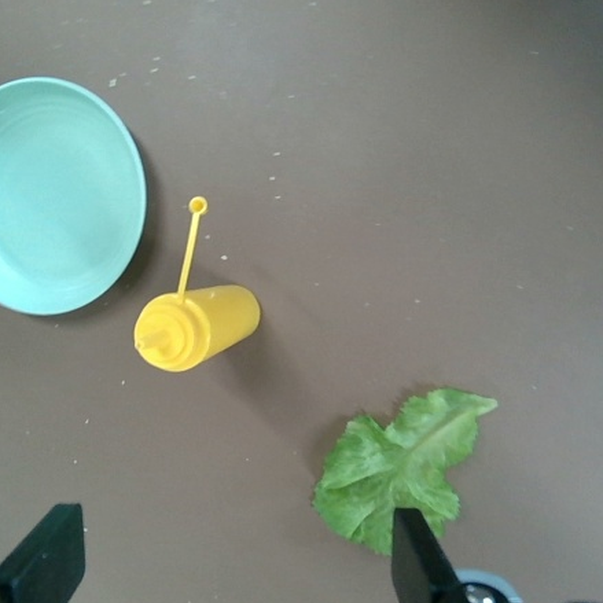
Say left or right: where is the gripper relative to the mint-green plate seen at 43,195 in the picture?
Right
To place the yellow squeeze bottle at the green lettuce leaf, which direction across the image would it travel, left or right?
Right
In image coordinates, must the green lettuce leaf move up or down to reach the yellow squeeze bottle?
Up
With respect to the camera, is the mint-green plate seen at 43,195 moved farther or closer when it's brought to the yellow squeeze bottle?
Closer
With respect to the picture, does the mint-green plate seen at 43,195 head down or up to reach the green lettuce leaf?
Down
